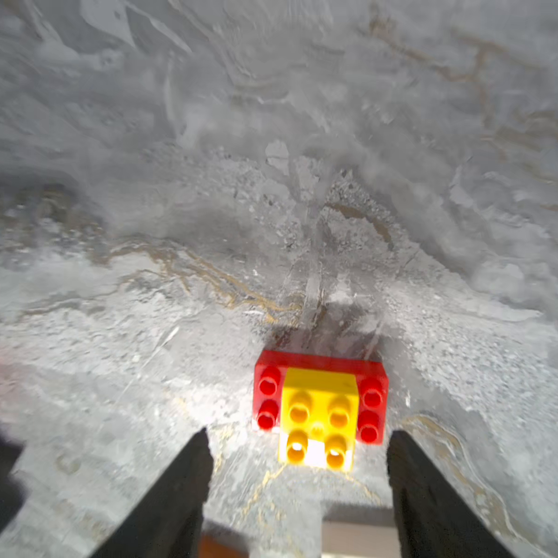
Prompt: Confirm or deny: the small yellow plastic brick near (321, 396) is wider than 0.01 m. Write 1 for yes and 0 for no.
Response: 1

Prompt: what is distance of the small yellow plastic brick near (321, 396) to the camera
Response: It's about 13.3 cm away.

